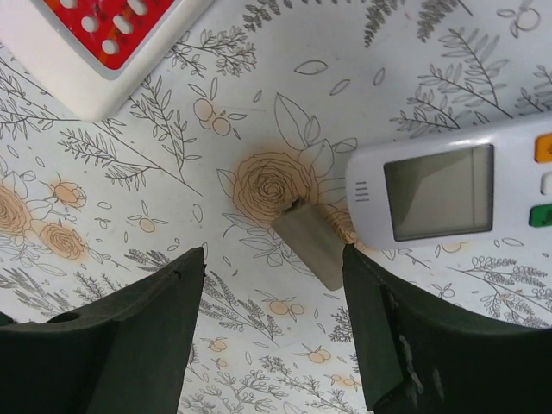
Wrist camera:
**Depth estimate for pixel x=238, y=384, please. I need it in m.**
0.251 meters, roughly.

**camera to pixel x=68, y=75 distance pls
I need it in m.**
I'd say 0.133 meters.

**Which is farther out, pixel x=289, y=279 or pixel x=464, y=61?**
Pixel x=289, y=279 is further.

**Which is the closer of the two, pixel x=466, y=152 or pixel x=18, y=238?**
Pixel x=466, y=152 is nearer.

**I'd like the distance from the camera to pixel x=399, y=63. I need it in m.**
Its depth is about 0.124 meters.

